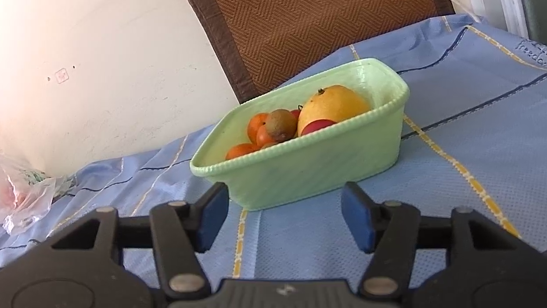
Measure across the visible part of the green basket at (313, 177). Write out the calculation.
True size ≈ 14.8 cm
Opposite edges: (202, 177), (407, 101)
Size in the image = √((407 - 202)² + (177 - 101)²) = 219 px
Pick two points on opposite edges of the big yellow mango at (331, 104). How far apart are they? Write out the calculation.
True size ≈ 5.0 cm
Opposite edges: (299, 116), (359, 95)
Size in the image = √((359 - 299)² + (116 - 95)²) = 64 px
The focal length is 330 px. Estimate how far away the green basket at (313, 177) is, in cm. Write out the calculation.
Depth = focal length · true size / size in the image = 330 · 14.8 / 219 = 22.3 cm
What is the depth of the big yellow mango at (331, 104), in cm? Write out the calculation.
Depth = focal length · true size / size in the image = 330 · 5.0 / 64 = 25.8 cm
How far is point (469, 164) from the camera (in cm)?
18.7
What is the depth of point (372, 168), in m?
0.223
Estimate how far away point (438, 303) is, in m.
0.047
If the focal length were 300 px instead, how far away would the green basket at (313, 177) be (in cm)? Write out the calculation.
Depth = focal length · true size / size in the image = 300 · 14.8 / 219 = 20.3 cm
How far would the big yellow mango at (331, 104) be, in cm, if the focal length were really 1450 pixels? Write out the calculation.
Depth = focal length · true size / size in the image = 1450 · 5.0 / 64 = 113.3 cm
